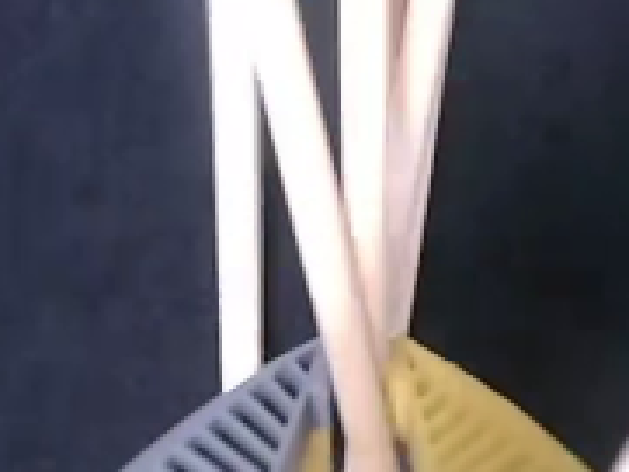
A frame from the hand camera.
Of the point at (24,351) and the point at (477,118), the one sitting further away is the point at (24,351).
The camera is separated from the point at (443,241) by thirteen centimetres.
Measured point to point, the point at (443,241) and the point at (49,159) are six centimetres apart.
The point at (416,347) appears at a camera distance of thirteen centimetres.
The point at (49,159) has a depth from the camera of thirteen centimetres.
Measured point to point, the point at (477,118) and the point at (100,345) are seven centimetres apart.
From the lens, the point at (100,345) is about fourteen centimetres away.
